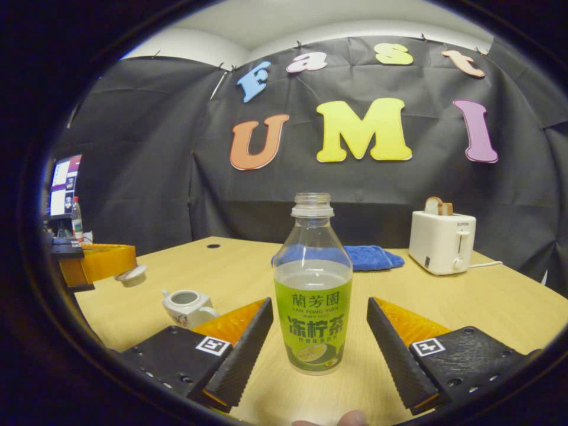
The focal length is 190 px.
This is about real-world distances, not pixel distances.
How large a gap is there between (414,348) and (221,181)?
0.990 metres

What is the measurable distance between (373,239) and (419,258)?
20.6 cm

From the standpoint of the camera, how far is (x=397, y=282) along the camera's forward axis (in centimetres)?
32.8

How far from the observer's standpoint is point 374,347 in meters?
0.153

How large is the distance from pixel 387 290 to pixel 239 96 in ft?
4.242

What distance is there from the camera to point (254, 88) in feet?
2.966

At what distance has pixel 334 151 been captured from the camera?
643 mm

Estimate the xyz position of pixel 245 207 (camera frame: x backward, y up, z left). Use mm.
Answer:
(-844, 29, 177)

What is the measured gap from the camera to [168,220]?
3.120 feet

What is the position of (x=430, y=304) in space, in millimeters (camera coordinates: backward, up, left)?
(-214, -182, -240)

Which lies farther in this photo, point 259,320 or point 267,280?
point 267,280

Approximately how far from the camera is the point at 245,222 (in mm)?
856

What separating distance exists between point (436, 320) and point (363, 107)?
786 millimetres

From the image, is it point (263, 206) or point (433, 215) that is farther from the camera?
point (263, 206)

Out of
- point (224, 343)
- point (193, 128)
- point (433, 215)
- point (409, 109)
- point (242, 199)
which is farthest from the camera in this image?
point (193, 128)

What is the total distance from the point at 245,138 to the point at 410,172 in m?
0.759

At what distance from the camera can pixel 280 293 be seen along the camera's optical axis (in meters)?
0.124

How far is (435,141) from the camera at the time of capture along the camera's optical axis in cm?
44.5

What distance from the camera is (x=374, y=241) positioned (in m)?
0.599

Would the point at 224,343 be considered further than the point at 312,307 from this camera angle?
No

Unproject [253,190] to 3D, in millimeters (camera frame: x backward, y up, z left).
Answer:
(-821, 109, 136)

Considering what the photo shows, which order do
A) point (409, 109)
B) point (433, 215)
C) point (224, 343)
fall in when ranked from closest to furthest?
point (224, 343)
point (433, 215)
point (409, 109)

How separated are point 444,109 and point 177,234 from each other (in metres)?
1.466
